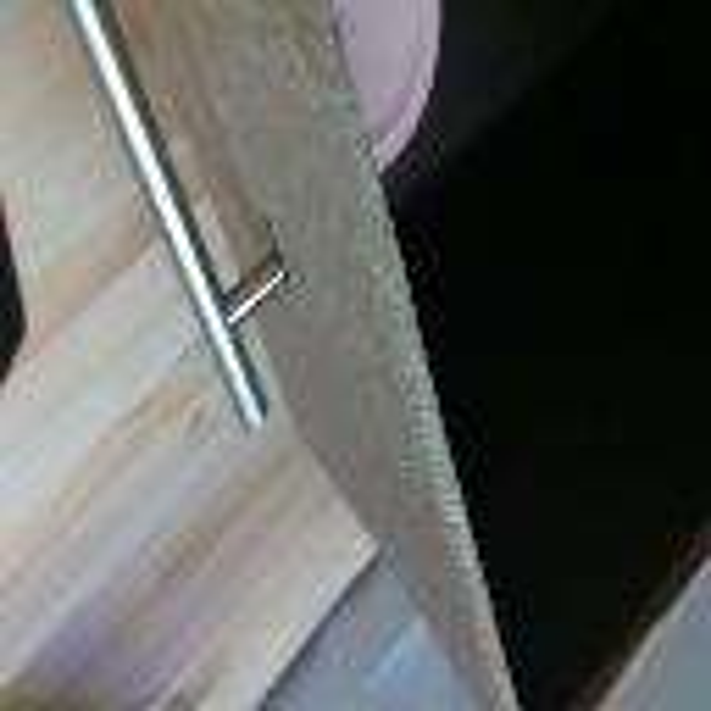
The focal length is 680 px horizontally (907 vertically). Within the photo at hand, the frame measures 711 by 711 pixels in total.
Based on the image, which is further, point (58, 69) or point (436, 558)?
point (58, 69)

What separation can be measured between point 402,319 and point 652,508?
16.0cm

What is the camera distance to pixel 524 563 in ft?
0.891

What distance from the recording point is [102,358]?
54.4 cm

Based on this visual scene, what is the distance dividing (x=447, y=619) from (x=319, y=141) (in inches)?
5.33

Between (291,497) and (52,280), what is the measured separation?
0.275 metres

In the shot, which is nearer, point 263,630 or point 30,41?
point 30,41

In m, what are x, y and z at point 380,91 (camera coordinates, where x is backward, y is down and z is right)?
(-0.229, -0.065, 0.008)

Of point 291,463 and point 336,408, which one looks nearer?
point 336,408

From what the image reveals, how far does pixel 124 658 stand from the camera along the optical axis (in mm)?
624

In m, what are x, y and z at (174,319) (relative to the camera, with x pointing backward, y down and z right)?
(-0.566, -0.021, -0.150)

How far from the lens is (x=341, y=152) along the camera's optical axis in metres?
0.154

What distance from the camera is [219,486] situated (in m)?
0.631

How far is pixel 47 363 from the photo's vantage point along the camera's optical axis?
0.527 metres

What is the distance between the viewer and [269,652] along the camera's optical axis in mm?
712

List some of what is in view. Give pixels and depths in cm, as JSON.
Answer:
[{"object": "pink cup", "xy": [397, 69], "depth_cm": 23.0}]

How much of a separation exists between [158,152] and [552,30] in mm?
256

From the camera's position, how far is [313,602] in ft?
2.388
